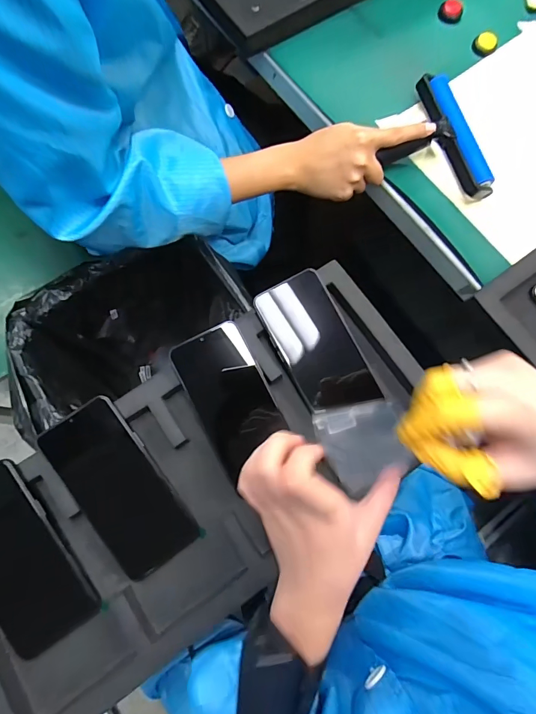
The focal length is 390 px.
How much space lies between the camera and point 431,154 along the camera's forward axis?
1.565ft

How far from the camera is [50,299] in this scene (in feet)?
1.750

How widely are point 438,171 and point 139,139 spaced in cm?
35.5

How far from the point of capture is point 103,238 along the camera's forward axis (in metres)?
0.413

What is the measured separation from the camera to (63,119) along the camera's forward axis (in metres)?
0.294

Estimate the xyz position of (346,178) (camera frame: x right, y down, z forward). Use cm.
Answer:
(8.8, -20.1, 43.6)

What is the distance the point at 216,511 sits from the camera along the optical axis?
14.89 inches

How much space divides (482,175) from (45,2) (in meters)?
0.445

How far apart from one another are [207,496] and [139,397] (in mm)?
119

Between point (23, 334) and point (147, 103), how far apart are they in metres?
0.344

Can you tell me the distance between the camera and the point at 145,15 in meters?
0.359

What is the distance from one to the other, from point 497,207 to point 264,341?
21.18 inches

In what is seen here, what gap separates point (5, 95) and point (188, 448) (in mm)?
318

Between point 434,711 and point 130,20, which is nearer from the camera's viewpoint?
point 434,711

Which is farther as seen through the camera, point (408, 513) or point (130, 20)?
point (408, 513)

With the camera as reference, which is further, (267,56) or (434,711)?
(267,56)

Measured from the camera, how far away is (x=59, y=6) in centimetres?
25.0

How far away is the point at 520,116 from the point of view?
0.608 metres

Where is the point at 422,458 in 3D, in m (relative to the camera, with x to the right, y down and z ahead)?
(0.099, 0.065, 0.249)

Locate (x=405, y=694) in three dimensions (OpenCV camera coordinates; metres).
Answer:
(0.084, 0.207, 0.237)

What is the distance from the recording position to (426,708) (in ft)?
0.737

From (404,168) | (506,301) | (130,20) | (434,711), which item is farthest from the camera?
(404,168)

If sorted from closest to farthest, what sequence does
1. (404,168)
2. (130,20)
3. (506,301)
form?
(130,20) → (506,301) → (404,168)
